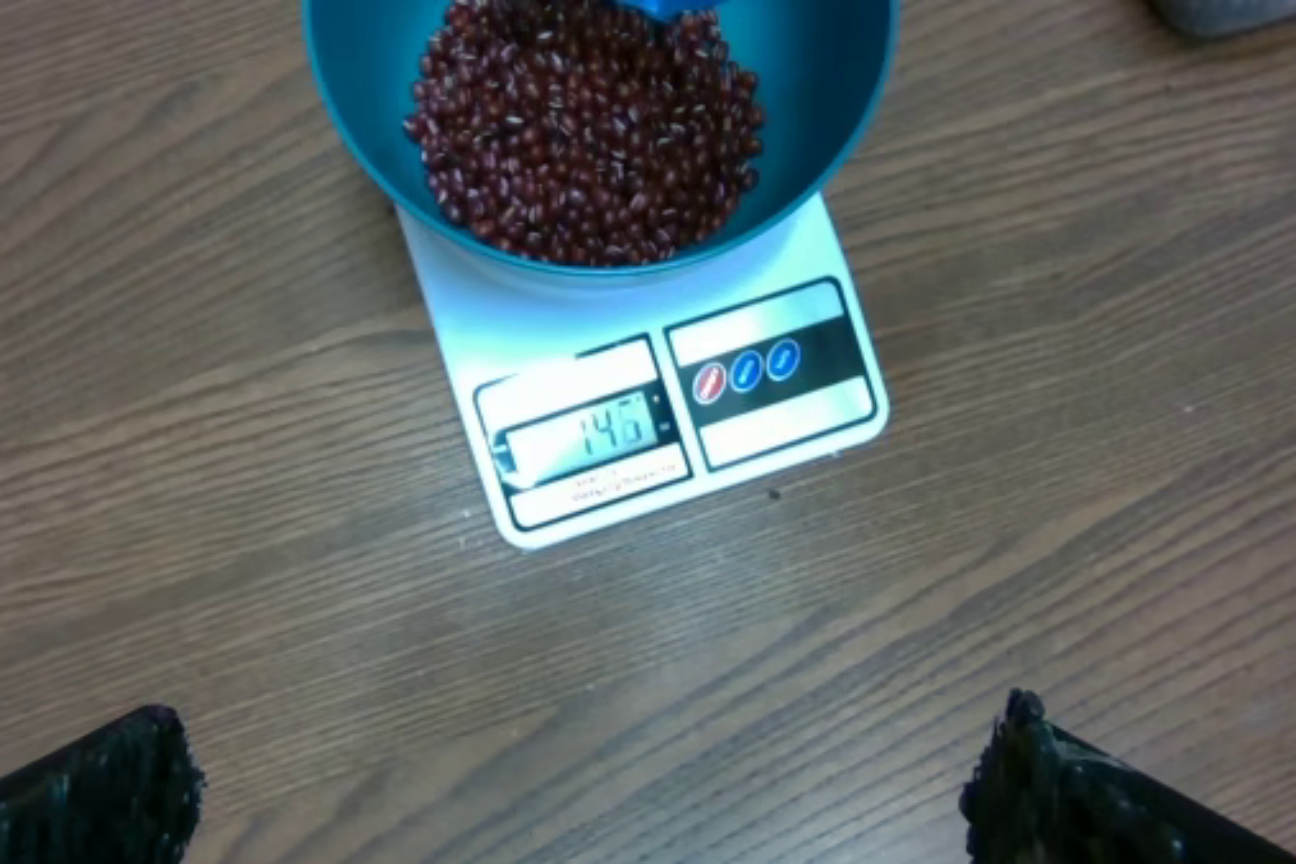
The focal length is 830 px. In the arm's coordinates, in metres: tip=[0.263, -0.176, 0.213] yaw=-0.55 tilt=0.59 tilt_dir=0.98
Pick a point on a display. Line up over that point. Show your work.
Display: pixel (601, 433)
Where the gripper would land: (579, 630)
Gap right in the image ≈ 0.007 m
Gap up in the image ≈ 0.071 m
Image right, in the arm's axes = (cos(yaw), sin(yaw)) = (cos(-0.55), sin(-0.55)) = (0.853, -0.523)
Image up, in the arm's axes = (-sin(yaw), cos(yaw)) = (0.523, 0.853)
Move = gap right × image right + gap up × image up = 0.007 × (0.853, -0.523) + 0.071 × (0.523, 0.853) = (0.043, 0.057) m
Target = tip + move = (0.263, -0.176) + (0.043, 0.057) = (0.306, -0.119) m
Length of the move = √(0.043² + 0.057²) = 0.071 m
Lined up before moving (within 0.02 m)? 0.071 ≥ 0.02, so no
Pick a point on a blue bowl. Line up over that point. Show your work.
Blue bowl: pixel (816, 42)
Where the gripper would land: (579, 630)
Gap right in the image ≈ 0.075 m
Gap up in the image ≈ 0.195 m
Image right, in the arm's axes = (cos(yaw), sin(yaw)) = (cos(-0.55), sin(-0.55)) = (0.853, -0.523)
Image up, in the arm's axes = (-sin(yaw), cos(yaw)) = (0.523, 0.853)
Move = gap right × image right + gap up × image up = 0.075 × (0.853, -0.523) + 0.195 × (0.523, 0.853) = (0.166, 0.127) m
Target = tip + move = (0.263, -0.176) + (0.166, 0.127) = (0.429, -0.049) m
Length of the move = √(0.166² + 0.127²) = 0.209 m
Lined up before moving (within 0.02 m)? 0.209 ≥ 0.02, so no
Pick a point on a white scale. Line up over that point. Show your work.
White scale: pixel (653, 387)
Where the gripper would land: (579, 630)
Gap right in the image ≈ 0.026 m
Gap up in the image ≈ 0.088 m
Image right, in the arm's axes = (cos(yaw), sin(yaw)) = (cos(-0.55), sin(-0.55)) = (0.853, -0.523)
Image up, in the arm's axes = (-sin(yaw), cos(yaw)) = (0.523, 0.853)
Move = gap right × image right + gap up × image up = 0.026 × (0.853, -0.523) + 0.088 × (0.523, 0.853) = (0.068, 0.061) m
Target = tip + move = (0.263, -0.176) + (0.068, 0.061) = (0.331, -0.115) m
Length of the move = √(0.068² + 0.061²) = 0.091 m
Lined up before moving (within 0.02 m)? 0.091 ≥ 0.02, so no
